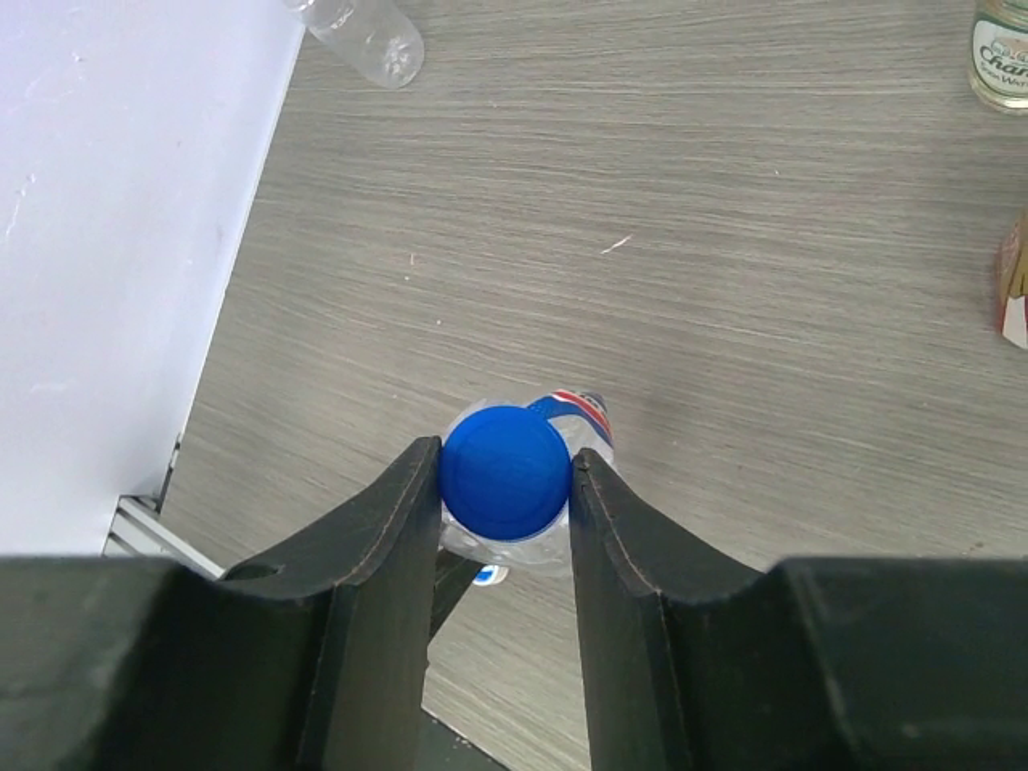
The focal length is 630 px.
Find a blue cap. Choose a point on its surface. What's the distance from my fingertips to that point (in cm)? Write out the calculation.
Where the fingertips would meet: at (504, 461), depth ~ 14.9 cm
Blue cap: at (505, 466), depth ~ 13.8 cm
Ahead = object depth - fingertip depth = 13.8 - 14.9 = -1.1 cm
Right of the fingertips ~ 0.0 cm
Down from the fingertips ~ 0.0 cm
Total distance = sqrt(ahead**2 + right**2 + down**2) = sqrt((-1.1)**2 + 0.0**2 + 0.0**2) = 1.1 cm
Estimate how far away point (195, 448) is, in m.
0.652
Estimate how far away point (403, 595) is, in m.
0.099
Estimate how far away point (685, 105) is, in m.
0.435
